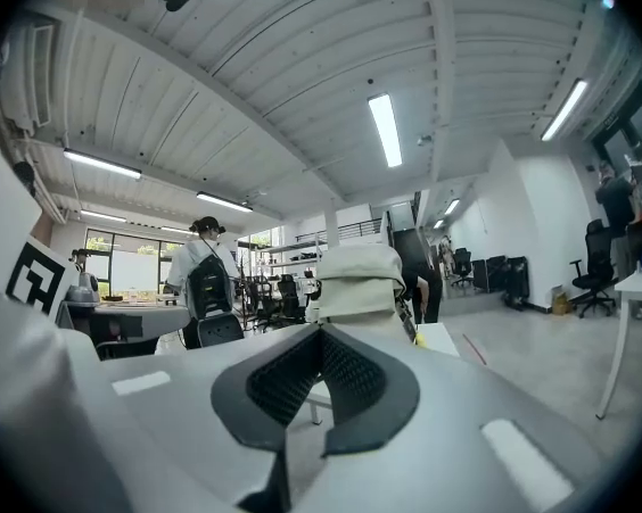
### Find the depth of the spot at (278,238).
Around 4.8 m.

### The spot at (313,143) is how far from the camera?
Around 2.1 m.

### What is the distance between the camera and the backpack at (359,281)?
Around 0.5 m.

